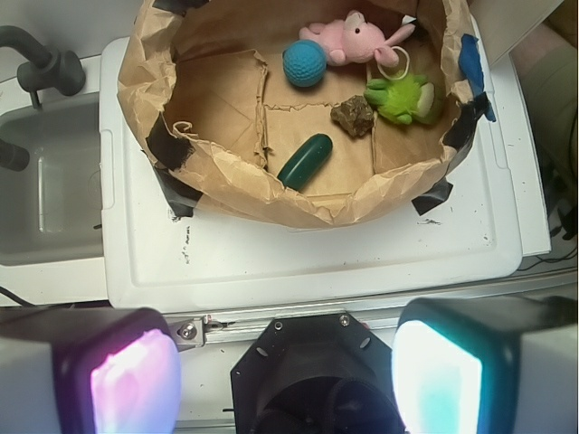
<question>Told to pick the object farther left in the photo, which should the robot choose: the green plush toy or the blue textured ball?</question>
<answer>The blue textured ball.</answer>
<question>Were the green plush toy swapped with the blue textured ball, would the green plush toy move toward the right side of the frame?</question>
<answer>No.</answer>
